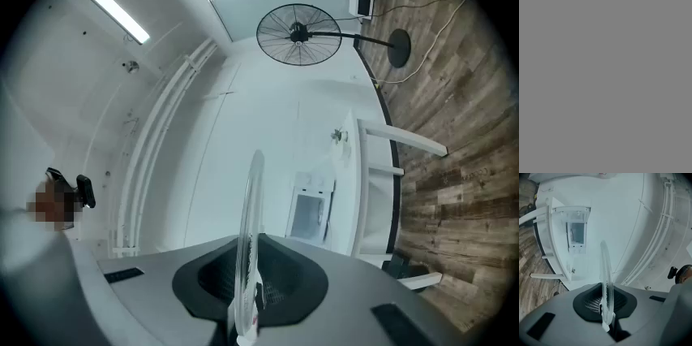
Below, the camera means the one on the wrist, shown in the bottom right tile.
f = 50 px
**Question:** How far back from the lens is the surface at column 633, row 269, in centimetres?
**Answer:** Around 190.4 cm

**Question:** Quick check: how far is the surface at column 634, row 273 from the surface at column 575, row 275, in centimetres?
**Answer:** Around 218.8 cm

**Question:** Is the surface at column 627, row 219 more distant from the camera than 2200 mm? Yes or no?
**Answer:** No

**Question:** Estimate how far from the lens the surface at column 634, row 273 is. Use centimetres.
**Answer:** Around 190.1 cm

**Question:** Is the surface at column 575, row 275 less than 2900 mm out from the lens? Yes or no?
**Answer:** Yes

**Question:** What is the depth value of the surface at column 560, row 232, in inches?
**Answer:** Around 14.1 in

